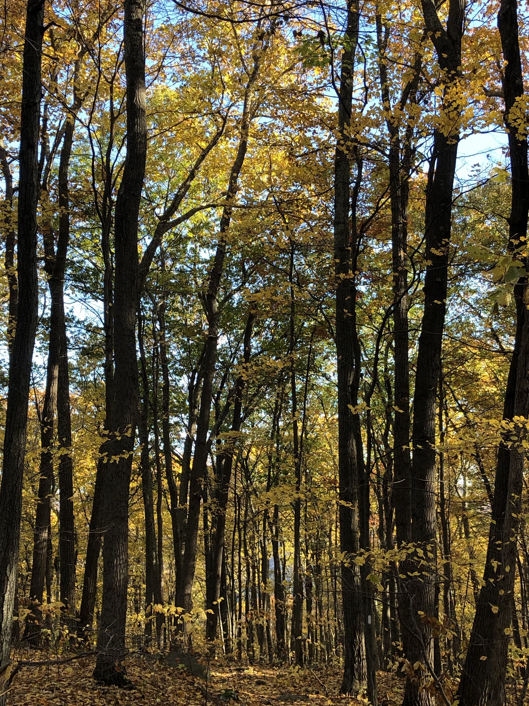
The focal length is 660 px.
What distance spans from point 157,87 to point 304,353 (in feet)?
21.7

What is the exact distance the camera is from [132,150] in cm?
912

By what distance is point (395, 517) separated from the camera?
953 centimetres

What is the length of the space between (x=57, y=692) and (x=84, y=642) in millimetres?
2893

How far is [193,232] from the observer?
582 inches

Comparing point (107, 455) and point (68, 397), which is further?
point (68, 397)

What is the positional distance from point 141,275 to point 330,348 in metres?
7.57

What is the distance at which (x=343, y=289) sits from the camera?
10137mm

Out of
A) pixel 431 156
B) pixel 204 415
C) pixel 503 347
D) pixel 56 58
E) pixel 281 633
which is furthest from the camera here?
pixel 281 633

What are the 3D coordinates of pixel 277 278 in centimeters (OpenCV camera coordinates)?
(29, -158, 1421)

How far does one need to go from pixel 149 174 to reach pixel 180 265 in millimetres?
2479

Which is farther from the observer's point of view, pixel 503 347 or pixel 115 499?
pixel 503 347

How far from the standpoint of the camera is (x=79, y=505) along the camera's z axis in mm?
26826

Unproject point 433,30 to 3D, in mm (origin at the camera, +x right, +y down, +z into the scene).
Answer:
(2043, -3870, 8146)

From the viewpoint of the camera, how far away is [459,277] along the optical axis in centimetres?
1088

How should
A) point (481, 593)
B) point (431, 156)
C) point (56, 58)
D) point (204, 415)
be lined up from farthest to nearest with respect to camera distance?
point (204, 415) > point (431, 156) > point (56, 58) > point (481, 593)

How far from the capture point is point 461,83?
7.09 meters

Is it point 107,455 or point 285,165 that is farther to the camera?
point 285,165

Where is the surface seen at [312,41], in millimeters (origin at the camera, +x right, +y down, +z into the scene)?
(399, -2525, 5514)

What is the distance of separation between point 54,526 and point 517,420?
57.6ft

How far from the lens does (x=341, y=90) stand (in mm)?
10184

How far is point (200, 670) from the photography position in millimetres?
9857

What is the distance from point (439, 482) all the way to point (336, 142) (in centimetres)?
627
